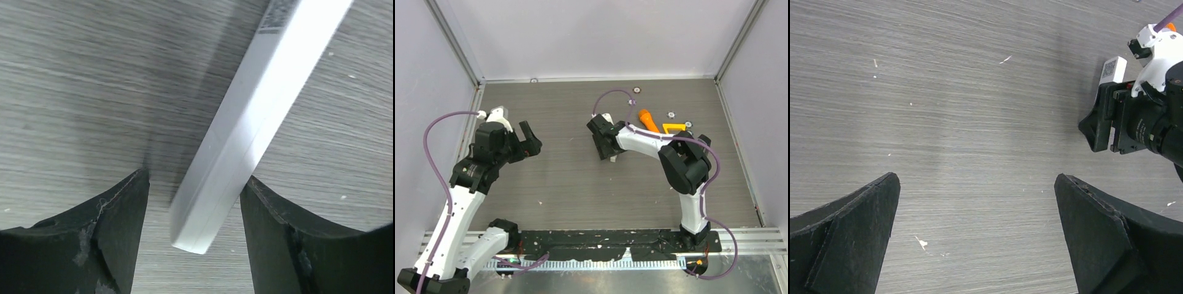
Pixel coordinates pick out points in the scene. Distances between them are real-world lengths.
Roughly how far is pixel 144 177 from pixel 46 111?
58 mm

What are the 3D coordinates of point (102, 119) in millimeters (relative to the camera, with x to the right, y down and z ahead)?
(-49, -14, 137)

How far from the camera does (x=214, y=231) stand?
0.135 m

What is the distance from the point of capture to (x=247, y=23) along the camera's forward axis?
13.3 centimetres

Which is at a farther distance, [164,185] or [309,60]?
[164,185]

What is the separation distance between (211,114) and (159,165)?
0.042 m

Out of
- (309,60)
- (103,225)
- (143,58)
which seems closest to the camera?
(103,225)

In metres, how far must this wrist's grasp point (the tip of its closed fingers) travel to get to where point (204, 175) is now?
0.023

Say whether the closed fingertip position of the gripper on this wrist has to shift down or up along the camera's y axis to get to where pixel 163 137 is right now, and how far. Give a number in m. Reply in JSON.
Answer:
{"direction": "up", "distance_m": 0.023}

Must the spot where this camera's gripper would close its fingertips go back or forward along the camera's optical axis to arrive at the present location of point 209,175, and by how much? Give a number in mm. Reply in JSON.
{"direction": "back", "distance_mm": 24}

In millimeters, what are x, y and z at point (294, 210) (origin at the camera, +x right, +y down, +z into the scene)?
(34, 22, 91)

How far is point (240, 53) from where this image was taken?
13.9 centimetres

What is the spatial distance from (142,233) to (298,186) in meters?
0.110

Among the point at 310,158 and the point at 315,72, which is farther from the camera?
the point at 310,158

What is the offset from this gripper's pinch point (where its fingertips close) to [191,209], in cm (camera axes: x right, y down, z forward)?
(-0.1, 1.4, -1.8)

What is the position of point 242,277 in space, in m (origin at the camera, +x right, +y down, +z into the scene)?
(0.037, 0.105, 0.210)

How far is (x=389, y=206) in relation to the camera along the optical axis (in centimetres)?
21.3

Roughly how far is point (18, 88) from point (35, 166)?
1.61 inches

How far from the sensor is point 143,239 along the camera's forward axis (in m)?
0.174

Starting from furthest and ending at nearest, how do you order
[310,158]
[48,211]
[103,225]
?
1. [310,158]
2. [48,211]
3. [103,225]

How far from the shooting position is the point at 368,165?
0.190 m

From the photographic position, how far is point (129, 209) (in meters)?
0.110

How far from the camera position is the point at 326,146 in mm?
175

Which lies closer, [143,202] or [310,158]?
[143,202]

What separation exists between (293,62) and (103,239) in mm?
97

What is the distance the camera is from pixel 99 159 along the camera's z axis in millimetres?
145

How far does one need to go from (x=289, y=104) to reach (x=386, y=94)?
0.101 meters
